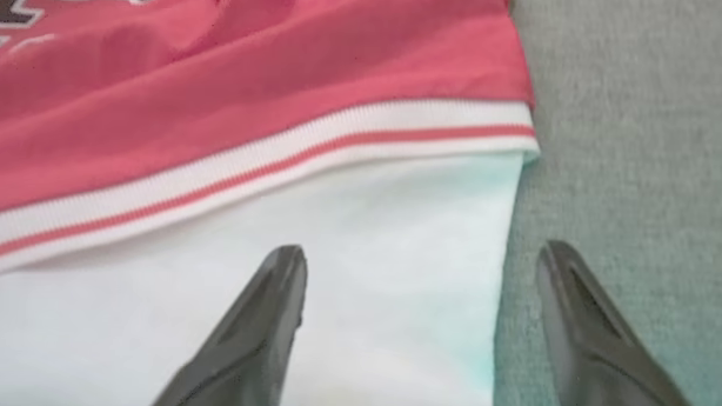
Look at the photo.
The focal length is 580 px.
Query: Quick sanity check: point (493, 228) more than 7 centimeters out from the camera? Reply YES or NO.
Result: YES.
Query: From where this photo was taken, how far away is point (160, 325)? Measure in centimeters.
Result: 13.1 centimeters.
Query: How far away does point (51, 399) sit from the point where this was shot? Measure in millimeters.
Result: 120 millimeters.
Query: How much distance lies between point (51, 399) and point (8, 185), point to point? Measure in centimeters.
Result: 6.6 centimeters.
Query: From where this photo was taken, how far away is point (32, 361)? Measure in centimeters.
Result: 12.6 centimeters.
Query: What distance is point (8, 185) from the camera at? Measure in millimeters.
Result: 160 millimeters.
